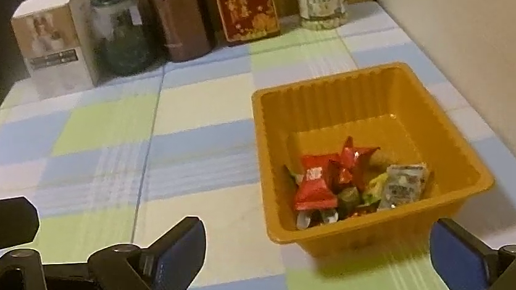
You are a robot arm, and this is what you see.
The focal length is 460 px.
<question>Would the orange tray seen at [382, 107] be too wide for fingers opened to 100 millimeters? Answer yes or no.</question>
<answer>yes</answer>
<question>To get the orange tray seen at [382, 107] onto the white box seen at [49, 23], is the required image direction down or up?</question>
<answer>up</answer>
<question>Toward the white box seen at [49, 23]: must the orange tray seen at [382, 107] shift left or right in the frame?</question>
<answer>left</answer>
